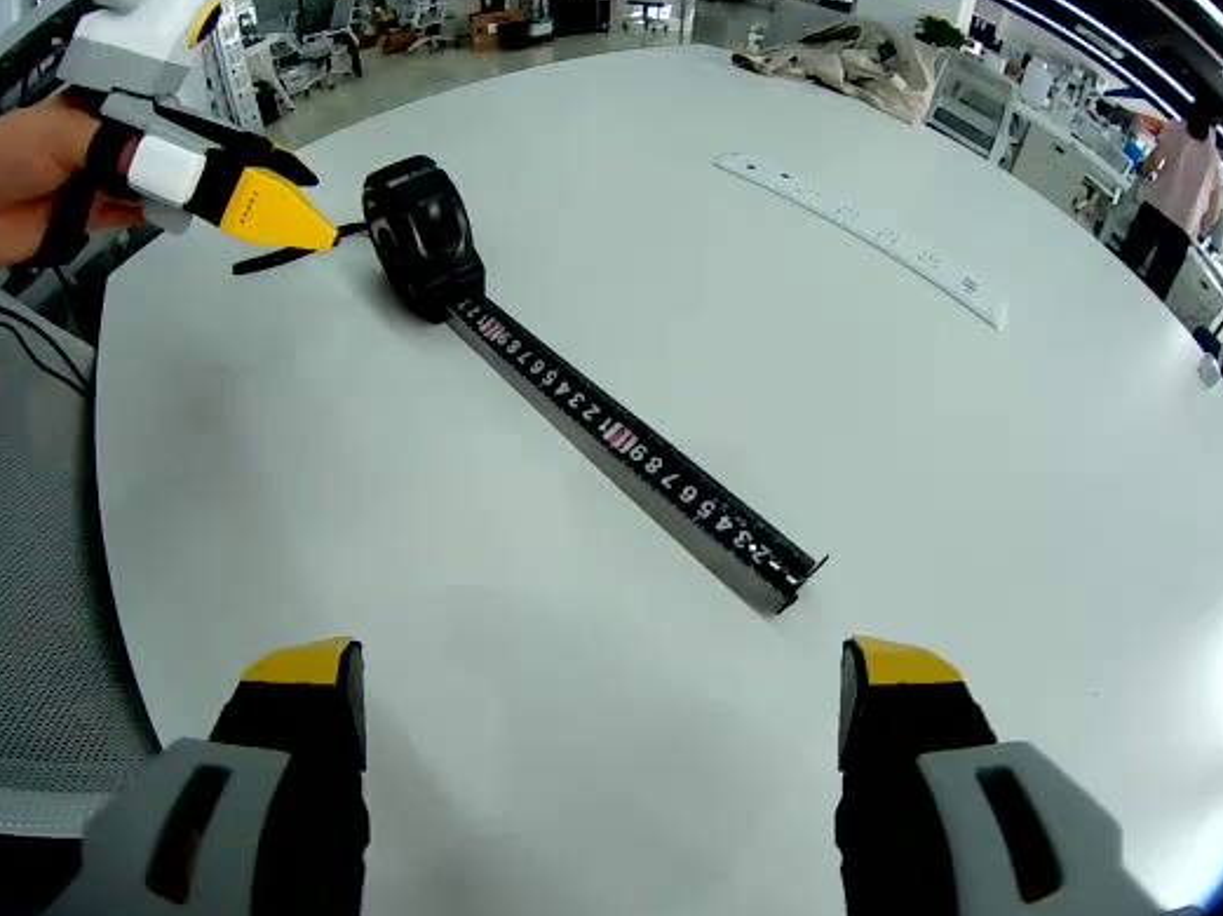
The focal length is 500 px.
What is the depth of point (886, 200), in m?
0.41
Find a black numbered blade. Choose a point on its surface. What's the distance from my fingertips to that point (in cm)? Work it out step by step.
Where the fingertips would meet: pixel (619, 641), depth ≈ 12.5 cm
Black numbered blade: pixel (714, 524), depth ≈ 19.4 cm
Forward = object depth - fingertip depth = 19.4 - 12.5 = 6.9 cm
Right of the fingertips ≈ 4.0 cm
Down from the fingertips ≈ -1.7 cm
Straight-line distance = √(forward² + right² + down²) = √(6.9² + 4.0² + (-1.7)²) = 8.2 cm
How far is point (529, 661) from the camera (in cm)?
17.2
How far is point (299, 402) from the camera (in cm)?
24.3
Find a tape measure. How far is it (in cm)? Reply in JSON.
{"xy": [411, 203], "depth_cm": 23.2}
